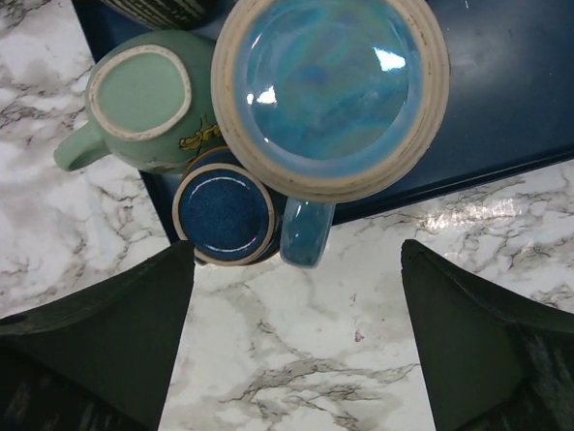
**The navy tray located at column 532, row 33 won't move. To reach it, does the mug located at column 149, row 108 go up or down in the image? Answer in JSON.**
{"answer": "up"}

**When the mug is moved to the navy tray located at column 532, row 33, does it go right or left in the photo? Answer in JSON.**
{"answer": "right"}

